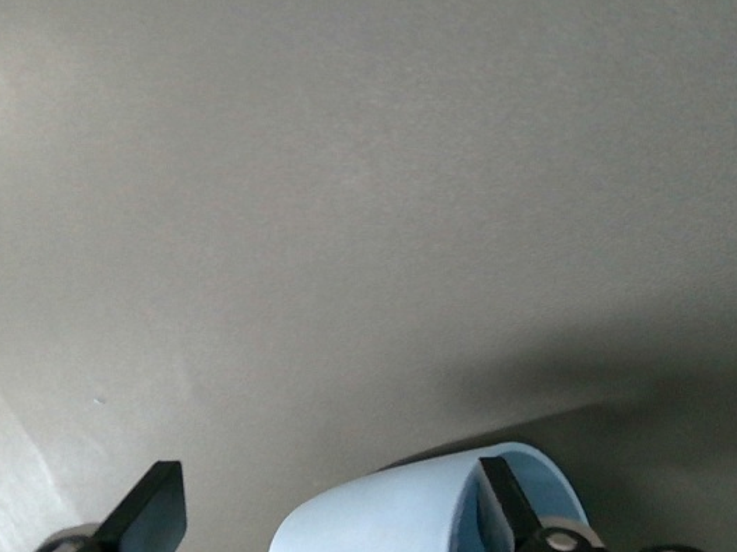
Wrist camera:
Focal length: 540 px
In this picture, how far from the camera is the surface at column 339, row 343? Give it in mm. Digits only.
221
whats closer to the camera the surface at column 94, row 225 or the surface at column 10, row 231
surface at column 94, row 225
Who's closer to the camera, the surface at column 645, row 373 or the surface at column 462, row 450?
surface at column 645, row 373
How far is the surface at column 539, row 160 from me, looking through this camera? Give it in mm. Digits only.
157
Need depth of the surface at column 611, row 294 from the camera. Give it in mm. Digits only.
157
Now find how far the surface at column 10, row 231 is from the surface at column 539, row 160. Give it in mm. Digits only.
335
